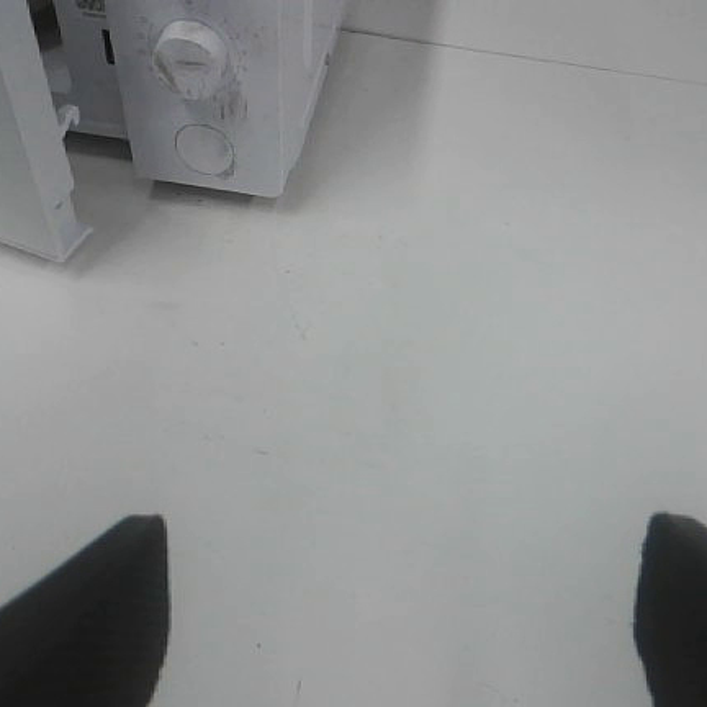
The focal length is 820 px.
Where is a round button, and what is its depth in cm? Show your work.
Position in the image: (205, 151)
Endpoints: (177, 149), (233, 149)
Apparent size = 233 - 177 = 56 px
Real size ≈ 3.4 cm
Distance = focal length × real size / apparent size = 820 × 3.4 / 56 = 49.8 cm
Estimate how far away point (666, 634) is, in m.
0.111
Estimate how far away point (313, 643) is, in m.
0.352
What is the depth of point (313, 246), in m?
0.513
